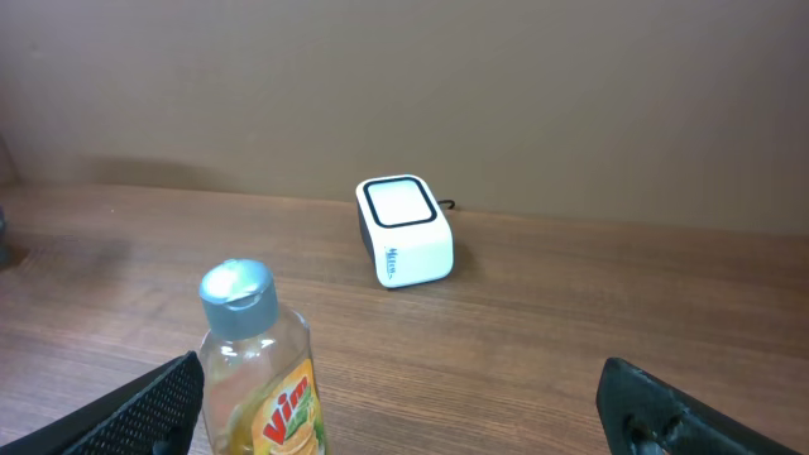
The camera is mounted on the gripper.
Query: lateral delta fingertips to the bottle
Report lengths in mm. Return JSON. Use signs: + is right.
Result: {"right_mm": -65}
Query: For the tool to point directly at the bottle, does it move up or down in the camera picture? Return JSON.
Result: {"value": "down"}
